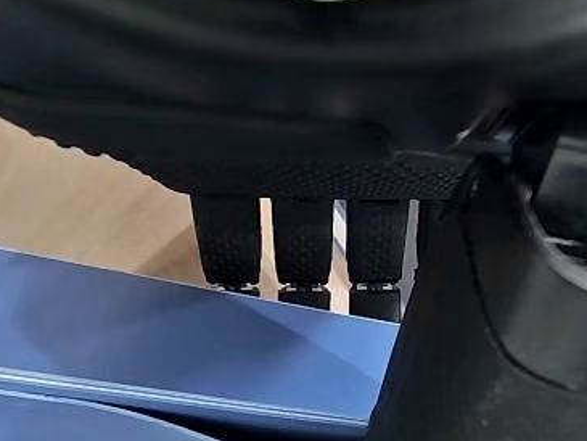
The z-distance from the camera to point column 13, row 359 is 103 mm.
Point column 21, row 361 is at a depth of 103 mm.
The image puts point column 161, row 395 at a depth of 97 mm.
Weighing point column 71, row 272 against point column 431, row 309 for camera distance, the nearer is point column 431, row 309.
